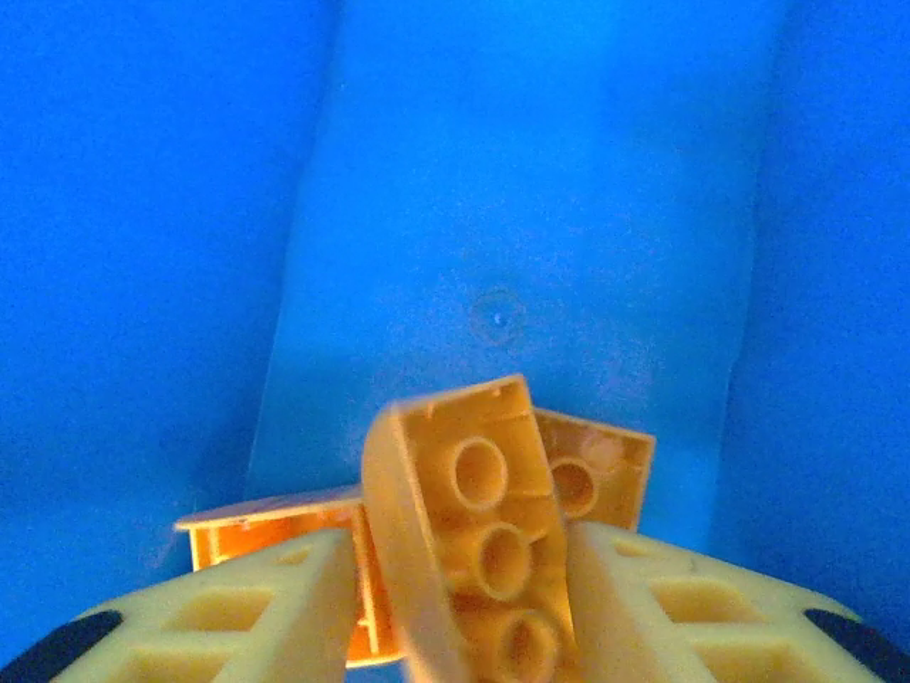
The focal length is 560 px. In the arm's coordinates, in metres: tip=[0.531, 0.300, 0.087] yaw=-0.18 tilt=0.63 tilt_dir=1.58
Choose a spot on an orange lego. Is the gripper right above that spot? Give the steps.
Orange lego: at (475, 534)
Going straight down, the gripper lands at: (463, 552)
Error right in the picture ≈ 0.003 m
Error up in the picture ≈ 0.005 m
Picture right, in the arm's axes = (cos(yaw), sin(yaw)) = (cos(-0.18), sin(-0.18)) = (0.984, -0.179)
Picture up, in the arm's axes = (-sin(yaw), cos(yaw)) = (0.179, 0.984)
Move = error right × picture right + error up × picture up = 0.003 × (0.984, -0.179) + 0.005 × (0.179, 0.984) = (0.004, 0.004) m
Goal = tip + move = (0.531, 0.300) + (0.004, 0.004) = (0.535, 0.304) m
Length of the move = √(0.004² + 0.004²) = 0.006 m
Lined up (within 0.02 m)? 0.006 < 0.02, so yes
